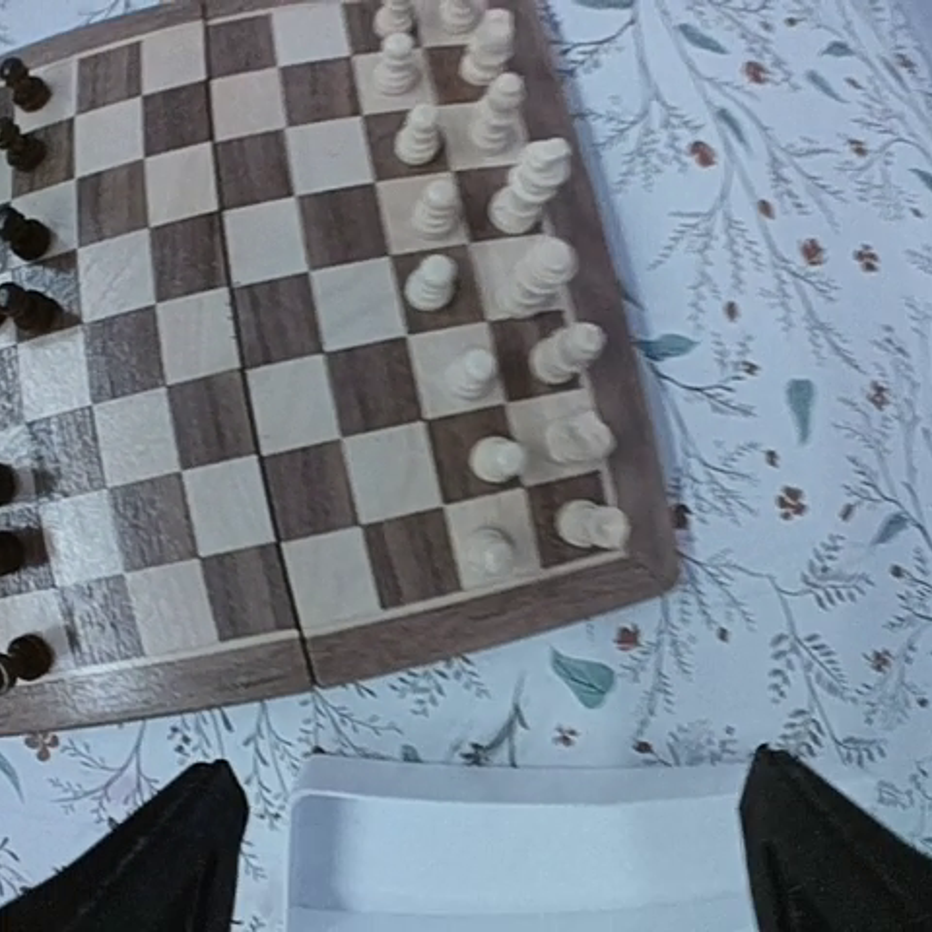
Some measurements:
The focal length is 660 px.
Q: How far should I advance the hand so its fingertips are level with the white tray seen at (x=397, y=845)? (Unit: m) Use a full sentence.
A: The axial distance from the jaws to the white tray seen at (x=397, y=845) is 0.090 m.
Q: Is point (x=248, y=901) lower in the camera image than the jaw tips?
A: Yes.
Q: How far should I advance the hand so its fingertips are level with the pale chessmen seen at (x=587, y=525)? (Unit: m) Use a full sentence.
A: The axial distance from the jaws to the pale chessmen seen at (x=587, y=525) is 0.120 m.
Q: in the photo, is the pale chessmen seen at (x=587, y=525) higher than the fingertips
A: Yes.
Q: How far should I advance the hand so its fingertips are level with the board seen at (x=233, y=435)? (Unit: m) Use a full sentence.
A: The axial distance from the jaws to the board seen at (x=233, y=435) is 0.139 m.
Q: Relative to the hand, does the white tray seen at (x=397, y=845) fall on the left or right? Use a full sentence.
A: Compared with the jaws, the white tray seen at (x=397, y=845) is off to the left.
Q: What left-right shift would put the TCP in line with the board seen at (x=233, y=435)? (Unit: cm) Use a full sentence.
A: To be in line with the board seen at (x=233, y=435), the fingertips should slide 8.6 cm left.
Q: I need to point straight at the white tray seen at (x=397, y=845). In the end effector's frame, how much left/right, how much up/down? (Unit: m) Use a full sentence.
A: In the gripper's frame, pointing the fingers straight at the white tray seen at (x=397, y=845) calls for a shift of 0.036 m left and 0.162 m down.
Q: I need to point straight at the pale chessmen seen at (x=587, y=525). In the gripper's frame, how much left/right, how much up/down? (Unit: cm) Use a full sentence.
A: The in-plane displacement from the gripper axis to the pale chessmen seen at (x=587, y=525) amounts to 3.3 cm right and 2.1 cm down.
